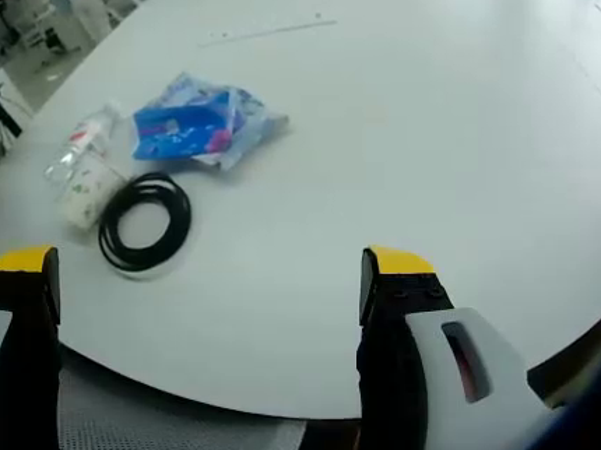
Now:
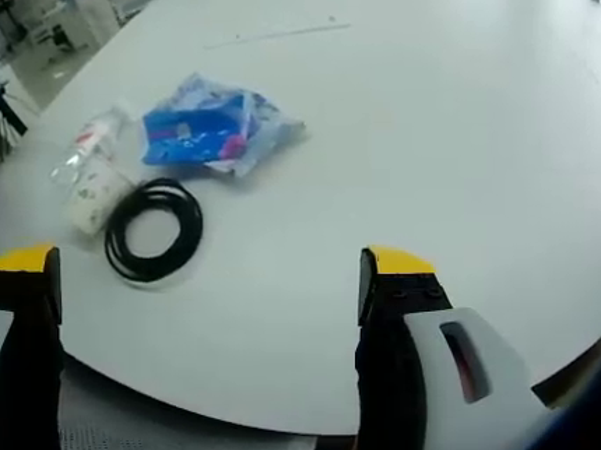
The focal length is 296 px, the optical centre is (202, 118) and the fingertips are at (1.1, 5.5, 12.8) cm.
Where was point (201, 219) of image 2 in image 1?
[189, 211]
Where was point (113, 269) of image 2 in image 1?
[107, 260]
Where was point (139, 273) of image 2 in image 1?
[131, 263]
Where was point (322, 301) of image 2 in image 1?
[315, 293]
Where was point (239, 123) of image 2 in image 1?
[225, 118]
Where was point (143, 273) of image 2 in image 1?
[135, 263]
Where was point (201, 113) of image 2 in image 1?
[190, 110]
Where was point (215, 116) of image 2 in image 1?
[203, 112]
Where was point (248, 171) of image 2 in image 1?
[233, 164]
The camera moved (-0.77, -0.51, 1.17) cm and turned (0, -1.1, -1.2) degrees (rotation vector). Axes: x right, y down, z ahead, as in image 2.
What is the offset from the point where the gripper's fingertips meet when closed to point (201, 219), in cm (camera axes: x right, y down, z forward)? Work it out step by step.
In image 1: (189, 211)
Lens distortion: small
Corrected for the turn = (189, 211) rotated by (0, 1.1, 1.2) degrees = (193, 211)
Shift in x = 193 - 201 = -8 px, too small to triangulate
Depth by eye ≈ 28.1 cm
Right of the camera ≈ -0.1 cm
Down from the camera ≈ 10.0 cm
Offset = (right, down, depth) - fingertips = (-0.1, 10.0, 28.1) - (1.1, 5.5, 12.8) = (-1.2, 4.5, 15.3) cm
Would the fingertips close on that exact spot? no
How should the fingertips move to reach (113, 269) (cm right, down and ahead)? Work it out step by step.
In image 1: (107, 260)
Lens distortion: too large to triangulate
Depth by eye ≈ 26.0 cm
Right of the camera ≈ -8.9 cm
Down from the camera ≈ 15.1 cm
Offset = (right, down, depth) - fingertips = (-8.9, 15.1, 26.0) - (1.1, 5.5, 12.8) = (-10.0, 9.6, 13.2) cm
Would the fingertips close on that exact spot? no
